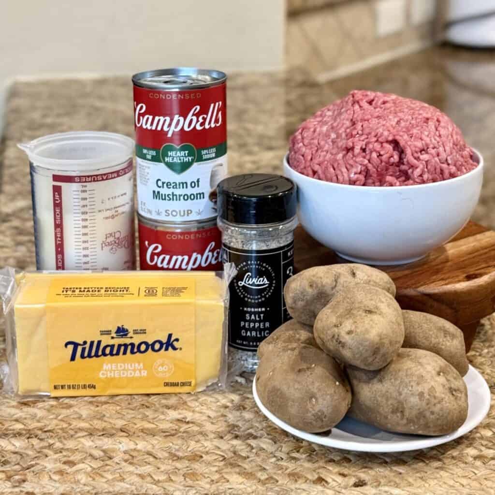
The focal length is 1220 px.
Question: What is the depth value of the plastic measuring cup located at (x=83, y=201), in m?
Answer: ~0.868 m

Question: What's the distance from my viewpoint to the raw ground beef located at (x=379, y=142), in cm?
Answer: ~86.5 cm

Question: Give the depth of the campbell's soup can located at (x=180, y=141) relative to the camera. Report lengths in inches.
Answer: ~33.8 in

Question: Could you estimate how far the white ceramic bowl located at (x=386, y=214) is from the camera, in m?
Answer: ~0.857 m

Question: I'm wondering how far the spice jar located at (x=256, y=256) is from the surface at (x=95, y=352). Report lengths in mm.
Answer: ~128 mm

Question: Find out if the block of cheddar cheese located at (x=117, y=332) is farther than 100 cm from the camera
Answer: no

